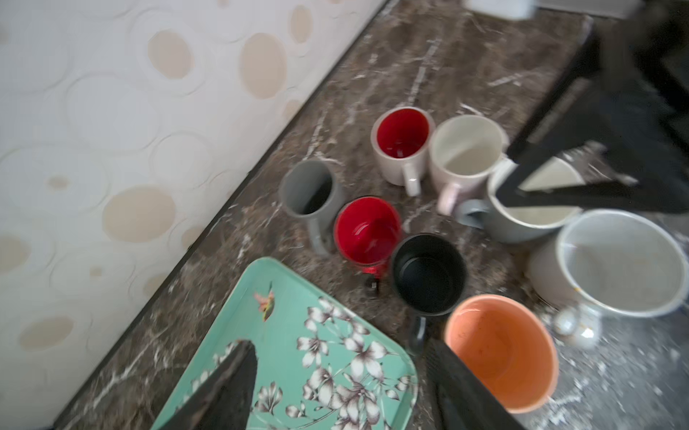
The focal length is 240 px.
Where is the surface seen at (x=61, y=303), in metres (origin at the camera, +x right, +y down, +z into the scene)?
(-0.459, 0.134, 0.387)

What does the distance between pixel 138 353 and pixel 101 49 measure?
18.02 inches

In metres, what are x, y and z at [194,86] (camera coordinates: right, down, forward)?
(-0.245, -0.196, 0.394)

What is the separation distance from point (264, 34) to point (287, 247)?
0.362m

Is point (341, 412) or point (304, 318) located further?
point (304, 318)

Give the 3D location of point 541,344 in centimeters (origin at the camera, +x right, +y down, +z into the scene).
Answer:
(18.0, 11.1, 22.3)

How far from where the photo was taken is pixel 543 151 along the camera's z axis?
126 mm

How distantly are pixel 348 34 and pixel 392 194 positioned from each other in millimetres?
411

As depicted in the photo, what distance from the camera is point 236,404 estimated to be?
7.7cm

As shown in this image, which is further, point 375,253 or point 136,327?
point 136,327

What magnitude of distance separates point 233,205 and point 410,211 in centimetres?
34.6

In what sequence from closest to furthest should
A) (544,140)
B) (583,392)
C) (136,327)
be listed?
(544,140) < (583,392) < (136,327)

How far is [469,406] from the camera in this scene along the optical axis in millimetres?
64

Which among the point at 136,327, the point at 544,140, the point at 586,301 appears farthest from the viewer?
the point at 136,327

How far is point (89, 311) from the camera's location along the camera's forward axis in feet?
1.392

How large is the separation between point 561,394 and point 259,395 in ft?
1.230

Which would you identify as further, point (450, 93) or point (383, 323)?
point (450, 93)

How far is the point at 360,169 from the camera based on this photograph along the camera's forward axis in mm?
438

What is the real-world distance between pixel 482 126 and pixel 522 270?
0.182m

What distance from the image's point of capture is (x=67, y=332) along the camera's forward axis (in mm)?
413

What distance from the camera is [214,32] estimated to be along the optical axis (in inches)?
14.93

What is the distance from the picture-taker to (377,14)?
0.590 metres

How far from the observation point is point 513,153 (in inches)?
7.40
